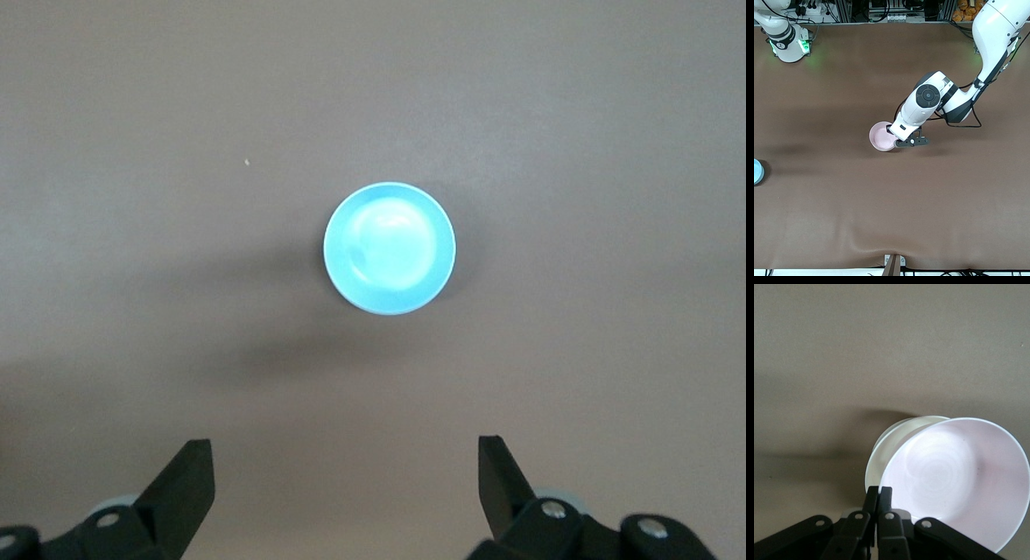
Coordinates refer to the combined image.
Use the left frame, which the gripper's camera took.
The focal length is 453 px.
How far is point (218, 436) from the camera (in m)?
0.49
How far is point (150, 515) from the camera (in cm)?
11.3
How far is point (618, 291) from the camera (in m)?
0.46
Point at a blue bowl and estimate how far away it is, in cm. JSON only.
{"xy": [390, 247], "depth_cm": 45.2}
